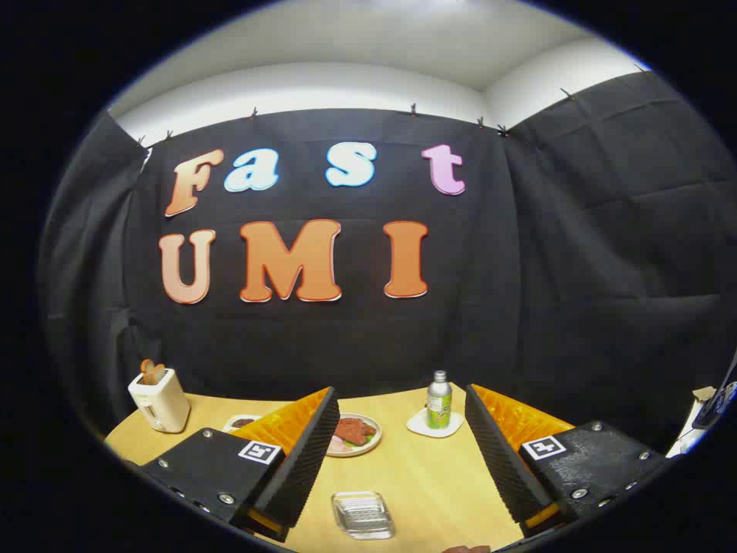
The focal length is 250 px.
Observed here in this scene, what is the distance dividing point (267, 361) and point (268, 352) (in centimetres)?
3.6

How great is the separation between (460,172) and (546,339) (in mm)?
819

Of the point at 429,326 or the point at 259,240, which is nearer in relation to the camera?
the point at 259,240

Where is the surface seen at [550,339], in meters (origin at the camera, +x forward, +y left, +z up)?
(0.708, -0.648, -0.260)

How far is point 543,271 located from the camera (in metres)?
0.76

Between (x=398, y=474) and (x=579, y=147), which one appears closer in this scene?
(x=398, y=474)

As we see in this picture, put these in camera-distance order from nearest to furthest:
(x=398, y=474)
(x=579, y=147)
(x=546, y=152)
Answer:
(x=398, y=474) < (x=579, y=147) < (x=546, y=152)

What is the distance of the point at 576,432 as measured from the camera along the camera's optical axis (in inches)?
1.94

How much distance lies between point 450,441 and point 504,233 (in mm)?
828

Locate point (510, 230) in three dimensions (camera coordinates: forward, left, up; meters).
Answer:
(0.851, -0.542, 0.211)

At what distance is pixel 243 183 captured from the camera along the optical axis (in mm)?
772

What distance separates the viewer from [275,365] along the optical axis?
76.9 cm

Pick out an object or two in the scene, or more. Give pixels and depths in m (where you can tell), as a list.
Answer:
- cream toaster [159,399]
- silver bottle [439,399]: 0.477 m
- small dish [241,422]
- clear ribbed glass dish [362,513]
- white coaster [422,427]: 0.511 m
- wooden table [433,476]

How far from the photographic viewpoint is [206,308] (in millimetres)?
742

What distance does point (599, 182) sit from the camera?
1.599 ft

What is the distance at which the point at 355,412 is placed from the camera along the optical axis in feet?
2.07

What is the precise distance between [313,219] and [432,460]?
0.84 meters

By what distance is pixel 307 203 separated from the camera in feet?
2.63
